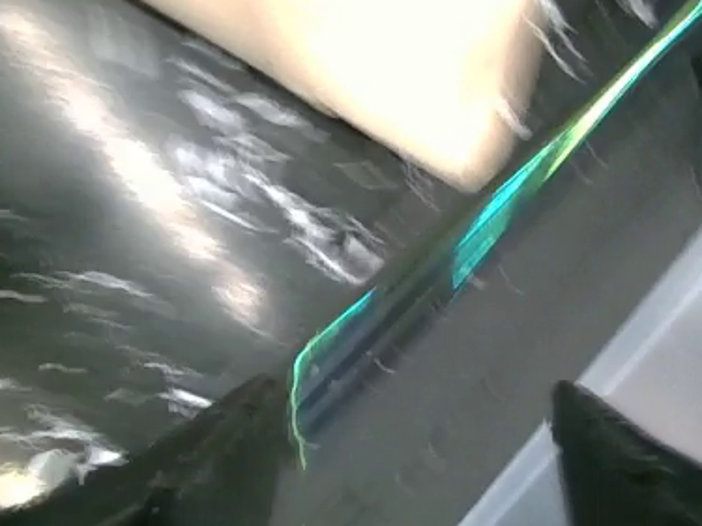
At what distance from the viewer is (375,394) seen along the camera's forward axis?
0.34 metres

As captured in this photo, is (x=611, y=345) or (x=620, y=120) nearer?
(x=620, y=120)

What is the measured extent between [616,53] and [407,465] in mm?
241

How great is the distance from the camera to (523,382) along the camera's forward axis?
388mm

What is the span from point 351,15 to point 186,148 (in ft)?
0.25

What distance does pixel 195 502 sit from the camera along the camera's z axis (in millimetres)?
89

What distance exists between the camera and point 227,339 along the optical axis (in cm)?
29.7

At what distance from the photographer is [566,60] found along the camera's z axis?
36.2cm

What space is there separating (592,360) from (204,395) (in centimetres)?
23.2

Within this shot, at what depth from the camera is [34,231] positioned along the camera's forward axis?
25.3 centimetres

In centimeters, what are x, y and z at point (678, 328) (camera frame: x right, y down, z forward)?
(21.4, 4.3, 45.6)

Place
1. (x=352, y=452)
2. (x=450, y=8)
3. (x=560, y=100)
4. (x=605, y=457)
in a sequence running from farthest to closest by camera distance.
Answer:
(x=560, y=100) → (x=352, y=452) → (x=450, y=8) → (x=605, y=457)

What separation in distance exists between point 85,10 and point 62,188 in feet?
0.19

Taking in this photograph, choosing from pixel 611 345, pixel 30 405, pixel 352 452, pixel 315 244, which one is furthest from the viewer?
pixel 611 345

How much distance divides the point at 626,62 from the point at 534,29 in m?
0.07

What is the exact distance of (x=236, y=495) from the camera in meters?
0.11

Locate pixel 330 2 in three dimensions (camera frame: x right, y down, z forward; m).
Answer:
(-0.007, -0.091, 0.263)

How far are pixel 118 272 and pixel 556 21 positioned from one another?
0.768ft

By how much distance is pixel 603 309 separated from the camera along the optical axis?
41.1 cm

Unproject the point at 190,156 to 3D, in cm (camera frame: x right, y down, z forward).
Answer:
(-5.8, -3.8, 27.5)

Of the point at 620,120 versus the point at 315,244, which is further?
the point at 620,120

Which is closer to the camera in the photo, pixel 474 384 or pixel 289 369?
pixel 289 369

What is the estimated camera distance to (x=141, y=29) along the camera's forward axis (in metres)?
0.26
